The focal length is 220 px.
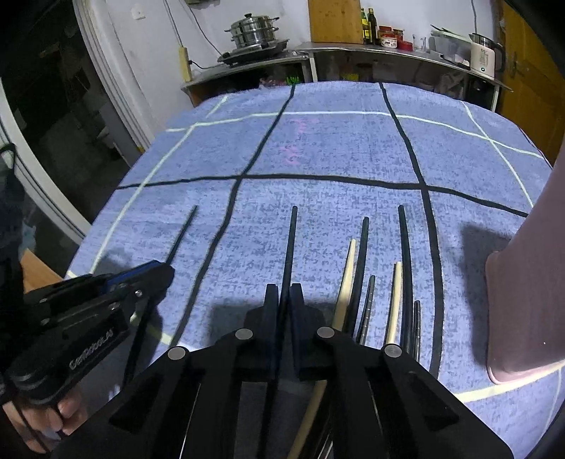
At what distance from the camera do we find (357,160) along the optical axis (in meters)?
0.187

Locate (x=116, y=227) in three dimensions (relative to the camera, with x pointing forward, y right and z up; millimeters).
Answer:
(211, -201, 12)

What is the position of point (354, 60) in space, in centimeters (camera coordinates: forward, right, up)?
(90.4, 42.9, 103.8)

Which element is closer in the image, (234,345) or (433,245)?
(234,345)

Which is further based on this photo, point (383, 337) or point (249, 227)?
point (249, 227)

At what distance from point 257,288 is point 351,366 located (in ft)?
0.286

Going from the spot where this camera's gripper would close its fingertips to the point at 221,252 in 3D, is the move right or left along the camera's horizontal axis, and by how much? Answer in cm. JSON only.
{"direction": "left", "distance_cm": 4.5}

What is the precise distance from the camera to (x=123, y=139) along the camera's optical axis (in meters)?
1.303

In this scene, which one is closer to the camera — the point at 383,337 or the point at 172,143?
the point at 383,337

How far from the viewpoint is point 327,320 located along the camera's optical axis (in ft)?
0.385

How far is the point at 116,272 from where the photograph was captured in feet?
0.560

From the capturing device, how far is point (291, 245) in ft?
0.496

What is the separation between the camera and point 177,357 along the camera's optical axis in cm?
6.2

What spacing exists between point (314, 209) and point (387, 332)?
0.334ft

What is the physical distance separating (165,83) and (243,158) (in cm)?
111.9

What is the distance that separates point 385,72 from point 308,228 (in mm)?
1362

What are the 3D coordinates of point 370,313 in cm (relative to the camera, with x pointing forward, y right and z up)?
(11.3, 5.2, -4.4)

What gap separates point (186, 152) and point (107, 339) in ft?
0.873

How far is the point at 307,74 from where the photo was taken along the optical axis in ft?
2.697

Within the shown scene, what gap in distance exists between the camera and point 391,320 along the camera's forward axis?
10.6 centimetres

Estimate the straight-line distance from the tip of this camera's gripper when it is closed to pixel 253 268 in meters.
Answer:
0.031

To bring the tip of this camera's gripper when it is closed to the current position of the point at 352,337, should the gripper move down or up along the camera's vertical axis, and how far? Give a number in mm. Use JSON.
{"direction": "down", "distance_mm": 19}

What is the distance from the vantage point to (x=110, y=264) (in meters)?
0.179

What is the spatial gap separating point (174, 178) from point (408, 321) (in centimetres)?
27.0

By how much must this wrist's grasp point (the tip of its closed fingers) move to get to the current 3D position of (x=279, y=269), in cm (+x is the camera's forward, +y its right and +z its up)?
(1.3, -0.2, 1.6)

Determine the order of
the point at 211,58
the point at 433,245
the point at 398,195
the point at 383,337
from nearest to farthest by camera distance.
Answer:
the point at 383,337, the point at 433,245, the point at 398,195, the point at 211,58

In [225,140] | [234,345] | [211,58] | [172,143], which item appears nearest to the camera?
[234,345]
